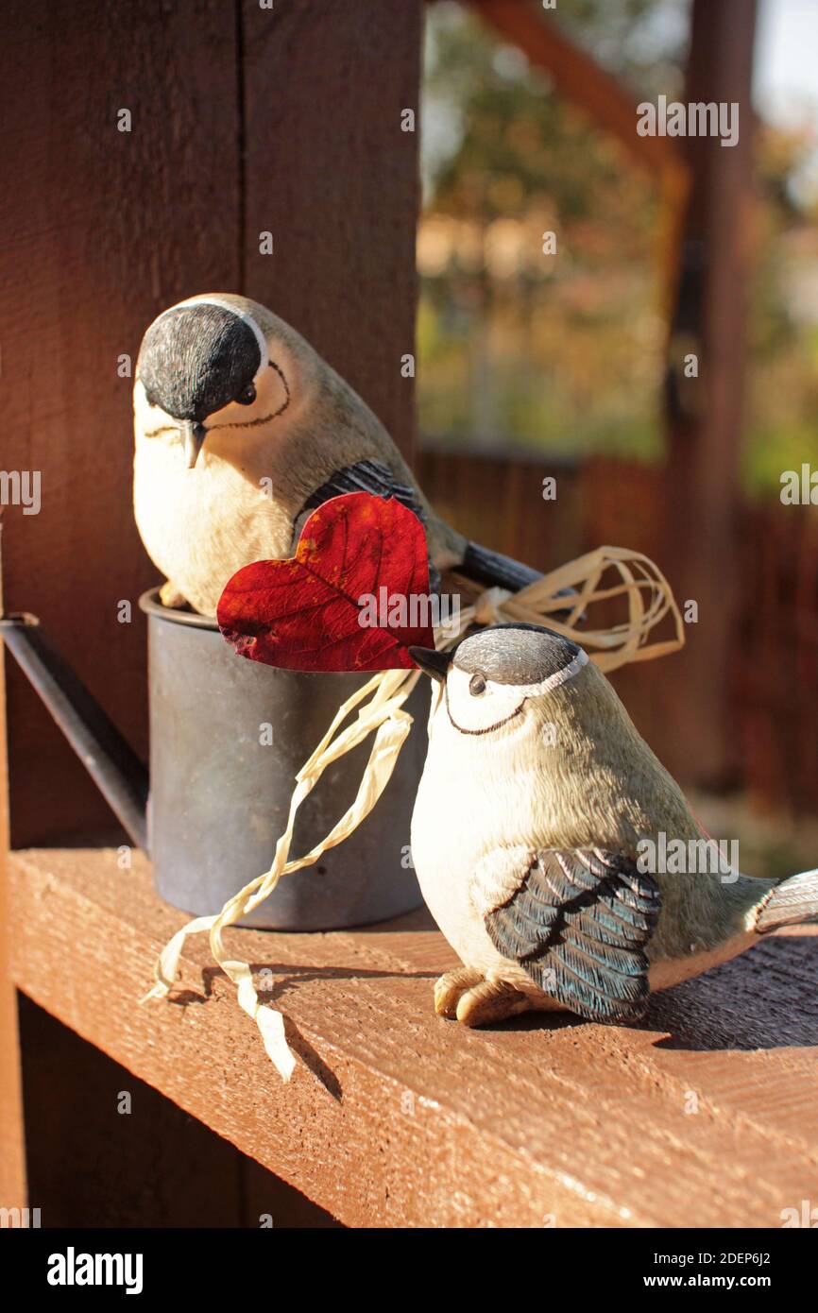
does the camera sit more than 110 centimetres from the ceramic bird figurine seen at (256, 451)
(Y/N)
N.
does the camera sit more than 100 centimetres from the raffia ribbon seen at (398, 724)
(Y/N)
N.
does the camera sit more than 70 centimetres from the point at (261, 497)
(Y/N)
N.
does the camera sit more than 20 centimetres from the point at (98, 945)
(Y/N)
Y.
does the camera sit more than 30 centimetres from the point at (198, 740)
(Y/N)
Y.
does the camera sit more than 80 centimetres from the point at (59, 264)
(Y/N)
N.
